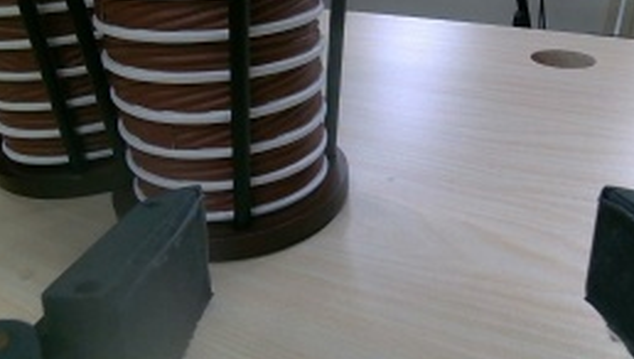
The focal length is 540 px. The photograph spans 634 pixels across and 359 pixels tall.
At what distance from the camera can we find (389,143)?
0.300 m

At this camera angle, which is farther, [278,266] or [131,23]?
[278,266]

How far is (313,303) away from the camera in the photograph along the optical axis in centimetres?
19.2

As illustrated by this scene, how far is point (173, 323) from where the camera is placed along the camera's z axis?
8.5cm

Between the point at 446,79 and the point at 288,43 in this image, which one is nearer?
the point at 288,43

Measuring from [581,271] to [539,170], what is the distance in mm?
79

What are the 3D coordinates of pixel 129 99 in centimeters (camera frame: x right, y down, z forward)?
(-7.0, -3.0, 20.4)

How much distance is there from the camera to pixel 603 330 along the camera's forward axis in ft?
0.560

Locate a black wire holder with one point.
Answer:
[239, 195]

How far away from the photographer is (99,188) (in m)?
0.267

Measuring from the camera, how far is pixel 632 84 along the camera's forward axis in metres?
0.365

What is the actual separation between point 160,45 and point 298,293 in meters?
0.099

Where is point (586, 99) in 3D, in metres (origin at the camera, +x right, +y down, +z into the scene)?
(0.180, -0.053, 0.345)

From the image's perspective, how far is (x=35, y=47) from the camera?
9.25 inches

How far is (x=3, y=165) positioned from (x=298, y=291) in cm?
17.5

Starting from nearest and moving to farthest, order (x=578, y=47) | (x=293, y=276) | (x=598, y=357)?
(x=598, y=357)
(x=293, y=276)
(x=578, y=47)

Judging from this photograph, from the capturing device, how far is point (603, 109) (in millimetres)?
328

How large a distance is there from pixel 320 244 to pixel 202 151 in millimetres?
61
